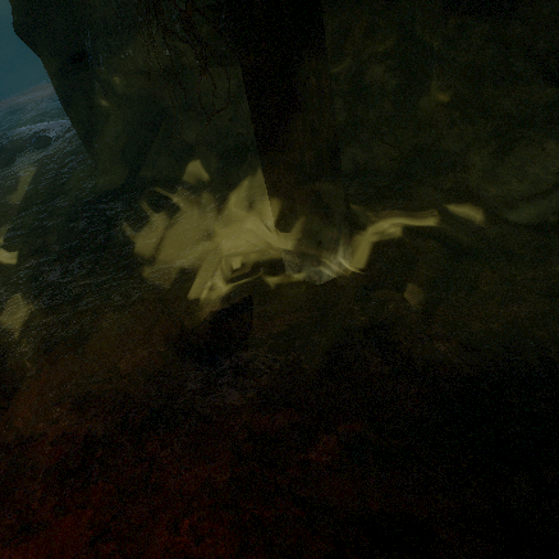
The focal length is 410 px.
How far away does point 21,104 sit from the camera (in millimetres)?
12884

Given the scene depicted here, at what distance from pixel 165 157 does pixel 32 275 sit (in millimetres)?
1343

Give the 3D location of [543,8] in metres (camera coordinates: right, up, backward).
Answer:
(0.83, 0.85, -1.47)

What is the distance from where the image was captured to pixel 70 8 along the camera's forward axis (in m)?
3.10

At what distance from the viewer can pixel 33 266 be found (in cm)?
261

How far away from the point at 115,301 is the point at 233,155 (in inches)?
61.0

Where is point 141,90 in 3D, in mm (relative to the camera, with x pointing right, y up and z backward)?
(-1016, 1361, -3028)

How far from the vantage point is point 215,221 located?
2571mm

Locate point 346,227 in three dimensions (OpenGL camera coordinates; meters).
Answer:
(0.27, 0.22, -1.81)

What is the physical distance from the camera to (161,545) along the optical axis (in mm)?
951

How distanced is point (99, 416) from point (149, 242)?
56.7 inches

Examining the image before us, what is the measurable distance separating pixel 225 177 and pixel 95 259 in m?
1.13

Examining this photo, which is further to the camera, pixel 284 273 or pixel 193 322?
pixel 284 273

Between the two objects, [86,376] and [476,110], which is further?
[476,110]

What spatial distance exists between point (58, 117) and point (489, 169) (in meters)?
8.91

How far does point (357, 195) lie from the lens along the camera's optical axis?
2409 millimetres

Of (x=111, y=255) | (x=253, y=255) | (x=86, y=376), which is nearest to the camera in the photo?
(x=86, y=376)

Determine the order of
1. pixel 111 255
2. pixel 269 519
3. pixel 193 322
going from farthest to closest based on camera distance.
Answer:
pixel 111 255 → pixel 193 322 → pixel 269 519

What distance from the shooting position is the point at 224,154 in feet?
9.87

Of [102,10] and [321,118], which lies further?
[102,10]

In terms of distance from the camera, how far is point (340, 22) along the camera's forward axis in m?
2.16

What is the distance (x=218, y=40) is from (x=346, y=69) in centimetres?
70

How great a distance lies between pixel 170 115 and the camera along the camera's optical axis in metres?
3.06
